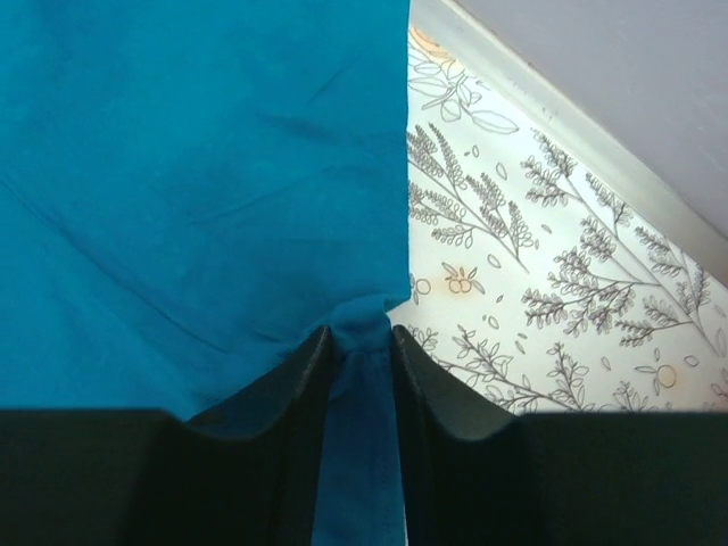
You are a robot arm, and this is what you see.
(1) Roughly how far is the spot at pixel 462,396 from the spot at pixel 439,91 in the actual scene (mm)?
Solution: 134 mm
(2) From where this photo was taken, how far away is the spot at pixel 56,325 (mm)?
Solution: 144 mm
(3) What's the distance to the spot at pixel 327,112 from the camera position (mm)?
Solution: 166 mm
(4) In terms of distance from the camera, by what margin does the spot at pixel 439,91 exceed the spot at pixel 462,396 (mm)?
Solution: 91 mm
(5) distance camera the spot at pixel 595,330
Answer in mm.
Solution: 177 mm
